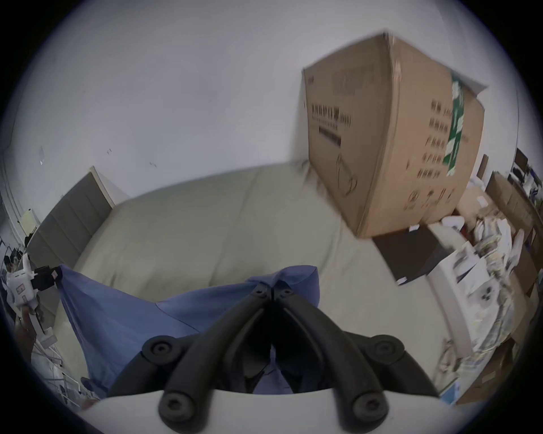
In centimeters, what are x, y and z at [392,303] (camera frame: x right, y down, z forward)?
(27.5, 19.7, 26.1)

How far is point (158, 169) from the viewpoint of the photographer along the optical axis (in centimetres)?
80.6

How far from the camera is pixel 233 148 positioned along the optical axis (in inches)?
31.34

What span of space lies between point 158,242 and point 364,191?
0.686 meters

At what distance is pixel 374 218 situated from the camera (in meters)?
0.362

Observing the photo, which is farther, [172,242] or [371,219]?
[172,242]

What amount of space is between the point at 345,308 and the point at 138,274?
0.609 metres

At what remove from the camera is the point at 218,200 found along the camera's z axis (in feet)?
2.106

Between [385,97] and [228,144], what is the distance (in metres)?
0.754

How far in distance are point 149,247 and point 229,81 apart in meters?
0.804

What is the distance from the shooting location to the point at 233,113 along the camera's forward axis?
2.219 feet

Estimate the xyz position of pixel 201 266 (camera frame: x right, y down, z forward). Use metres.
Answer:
(-0.195, 0.136, 0.407)

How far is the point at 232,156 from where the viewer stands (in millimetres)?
827

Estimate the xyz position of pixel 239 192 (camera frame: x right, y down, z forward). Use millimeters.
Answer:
(-133, -106, 667)

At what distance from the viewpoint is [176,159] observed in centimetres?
78.8

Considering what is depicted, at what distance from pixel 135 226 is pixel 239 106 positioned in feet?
2.558

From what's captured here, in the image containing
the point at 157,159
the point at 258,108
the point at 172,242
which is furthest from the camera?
the point at 157,159

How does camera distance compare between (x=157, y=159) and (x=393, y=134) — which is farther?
(x=157, y=159)

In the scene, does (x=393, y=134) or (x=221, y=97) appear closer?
(x=393, y=134)

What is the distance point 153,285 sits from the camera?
36.2cm

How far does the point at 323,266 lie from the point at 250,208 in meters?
0.321

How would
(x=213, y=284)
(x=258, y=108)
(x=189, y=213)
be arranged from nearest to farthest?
(x=213, y=284)
(x=189, y=213)
(x=258, y=108)

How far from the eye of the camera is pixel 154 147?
0.711m
